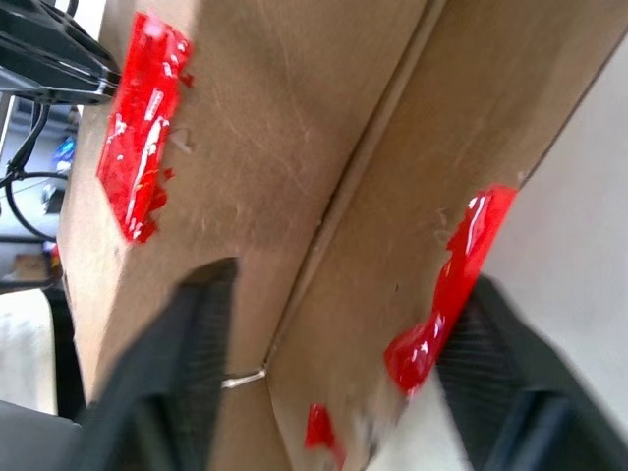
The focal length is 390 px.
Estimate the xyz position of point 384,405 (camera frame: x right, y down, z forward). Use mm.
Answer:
(15, 37, 84)

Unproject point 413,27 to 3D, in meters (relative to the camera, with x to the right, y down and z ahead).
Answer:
(0.027, -0.057, 0.107)

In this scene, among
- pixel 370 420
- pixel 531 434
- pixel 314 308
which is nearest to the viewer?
pixel 531 434

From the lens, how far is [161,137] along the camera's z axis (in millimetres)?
79

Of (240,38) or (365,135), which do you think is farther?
(365,135)

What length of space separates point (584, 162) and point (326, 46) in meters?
0.061

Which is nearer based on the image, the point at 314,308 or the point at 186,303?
the point at 186,303

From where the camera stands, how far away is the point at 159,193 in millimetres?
86

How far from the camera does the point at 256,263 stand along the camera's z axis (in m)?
0.123

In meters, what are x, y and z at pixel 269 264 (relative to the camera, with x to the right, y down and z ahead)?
(-0.014, 0.009, 0.127)

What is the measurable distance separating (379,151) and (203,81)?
0.055 metres

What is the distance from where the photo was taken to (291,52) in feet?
0.290

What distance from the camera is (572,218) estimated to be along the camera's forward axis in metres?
0.080

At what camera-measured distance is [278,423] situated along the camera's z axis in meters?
0.141

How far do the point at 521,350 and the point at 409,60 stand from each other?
0.267 ft

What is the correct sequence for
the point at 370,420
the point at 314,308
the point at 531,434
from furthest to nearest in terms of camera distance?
the point at 314,308 > the point at 370,420 > the point at 531,434

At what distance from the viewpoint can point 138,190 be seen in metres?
0.083

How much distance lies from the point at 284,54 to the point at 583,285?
0.267 ft

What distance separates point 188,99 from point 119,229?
0.117 feet

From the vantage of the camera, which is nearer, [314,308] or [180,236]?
[180,236]

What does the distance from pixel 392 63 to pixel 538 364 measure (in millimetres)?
84

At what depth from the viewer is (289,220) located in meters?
0.121

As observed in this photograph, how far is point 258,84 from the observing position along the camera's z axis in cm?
8.6
